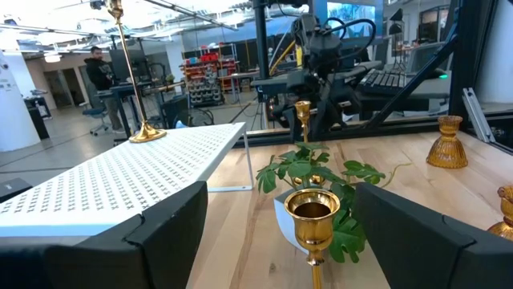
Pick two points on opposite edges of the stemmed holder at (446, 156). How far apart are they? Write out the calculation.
Physical size ≈ 10.6 cm
Opposite edges: (447, 116), (447, 168)
Size in pixels = 168 − 116 = 52 px
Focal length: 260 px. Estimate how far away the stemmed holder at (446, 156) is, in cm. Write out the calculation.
Distance = focal length × physical size / size in pixels = 260 × 10.6 / 52 = 53.0 cm
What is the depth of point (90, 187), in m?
0.309
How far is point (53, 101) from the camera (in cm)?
442.9
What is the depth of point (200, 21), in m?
4.064
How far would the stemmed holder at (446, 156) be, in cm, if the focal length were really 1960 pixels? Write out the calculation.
Distance = focal length × physical size / size in pixels = 1960 × 10.6 / 52 = 399.5 cm
